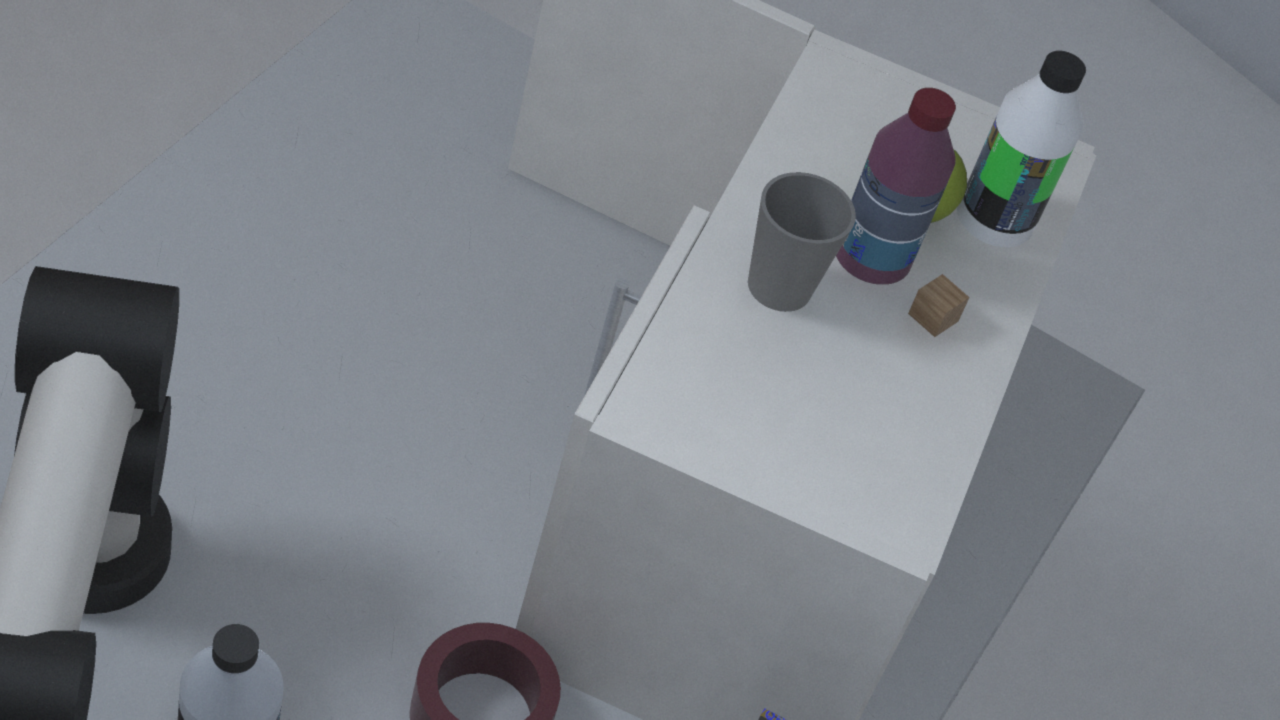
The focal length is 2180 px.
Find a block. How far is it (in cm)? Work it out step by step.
Pixel: (938, 305)
Endpoints: (921, 324), (955, 286)
Apparent size = sqrt((955 - 921)^2 + (324 - 286)^2) = 51 px
Physical size ≈ 3.6 cm
Depth = focal length * physical size / apparent size = 2180 * 3.6 / 51 = 153.9 cm
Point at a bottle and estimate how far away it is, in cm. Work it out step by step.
Pixel: (900, 190)
Endpoints: (863, 169), (939, 201)
Apparent size = sqrt((939 - 863)^2 + (201 - 169)^2) = 82 px
Physical size ≈ 5.8 cm
Depth = focal length * physical size / apparent size = 2180 * 5.8 / 82 = 154.2 cm
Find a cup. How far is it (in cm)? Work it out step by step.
Pixel: (791, 257)
Endpoints: (755, 297), (825, 179)
Apparent size = sqrt((825 - 755)^2 + (297 - 179)^2) = 137 px
Physical size ≈ 9.7 cm
Depth = focal length * physical size / apparent size = 2180 * 9.7 / 137 = 154.4 cm
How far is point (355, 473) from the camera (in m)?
1.748
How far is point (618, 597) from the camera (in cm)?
155.8
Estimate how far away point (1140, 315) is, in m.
3.142
